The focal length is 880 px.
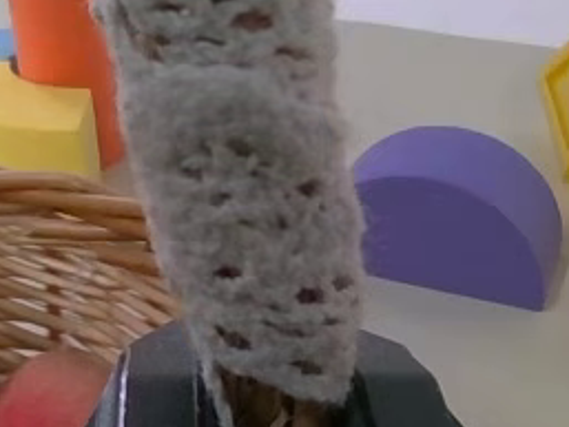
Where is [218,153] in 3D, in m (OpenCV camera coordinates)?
(-0.005, -0.004, 0.064)

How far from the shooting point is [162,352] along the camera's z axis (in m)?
0.07

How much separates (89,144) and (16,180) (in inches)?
7.21

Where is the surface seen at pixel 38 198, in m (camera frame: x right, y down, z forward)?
(-0.060, -0.004, 0.212)

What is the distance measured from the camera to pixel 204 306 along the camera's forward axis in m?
0.07

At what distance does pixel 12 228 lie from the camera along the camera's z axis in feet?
0.72

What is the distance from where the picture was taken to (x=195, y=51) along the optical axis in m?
0.06

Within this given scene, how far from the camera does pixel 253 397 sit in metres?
0.07

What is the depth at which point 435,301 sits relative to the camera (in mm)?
338

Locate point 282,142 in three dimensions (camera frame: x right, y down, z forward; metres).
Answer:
(0.000, -0.005, 0.064)

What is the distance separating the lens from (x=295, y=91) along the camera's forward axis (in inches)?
2.53

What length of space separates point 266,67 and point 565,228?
0.34m

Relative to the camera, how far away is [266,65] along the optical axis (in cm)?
6.4

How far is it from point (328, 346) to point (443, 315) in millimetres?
270

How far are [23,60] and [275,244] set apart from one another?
0.38 m

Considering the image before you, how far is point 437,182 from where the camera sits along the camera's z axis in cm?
33.2
